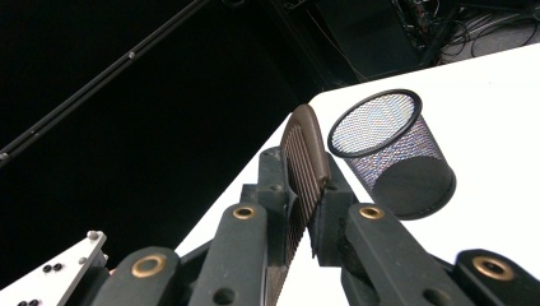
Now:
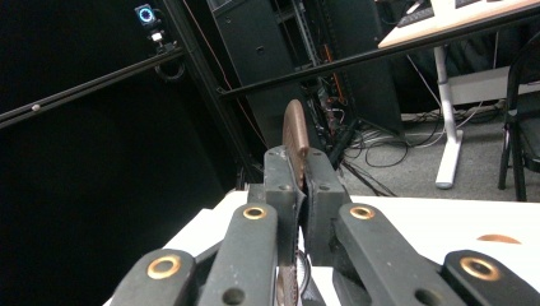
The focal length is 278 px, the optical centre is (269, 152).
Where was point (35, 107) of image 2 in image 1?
[131, 55]
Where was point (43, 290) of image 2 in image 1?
[175, 207]
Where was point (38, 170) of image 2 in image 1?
[147, 111]
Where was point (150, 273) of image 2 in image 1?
on the gripper
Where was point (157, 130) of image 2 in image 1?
[234, 62]
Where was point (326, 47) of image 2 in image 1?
out of view
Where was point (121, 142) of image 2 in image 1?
[205, 77]
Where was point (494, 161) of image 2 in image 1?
out of view
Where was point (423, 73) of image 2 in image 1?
out of view
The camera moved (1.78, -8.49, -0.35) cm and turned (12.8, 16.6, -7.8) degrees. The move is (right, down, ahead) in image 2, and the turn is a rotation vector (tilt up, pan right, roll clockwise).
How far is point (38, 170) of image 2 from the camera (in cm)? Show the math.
Match in image 1: (147, 111)
Lens distortion: small
Without the rotation = (147, 111) rotated by (-12.8, -16.6, 7.8) degrees = (41, 147)
Disparity in y = 147 - 170 = -23 px
Pixels from centre = 147 - 152 = -5 px
Depth = (focal length · move down - pixels from centre · move ahead) / disparity = (278 · (-8.49) - (-5) · (-0.35)) / (-23) = (-2360.22 - 1.75) / (-23) = -2361.97 / (-23) = 102.7 cm
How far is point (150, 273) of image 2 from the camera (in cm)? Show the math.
Match in image 1: it moves with the camera, so can't triangulate
Depth by eye ≈ 5.4 cm
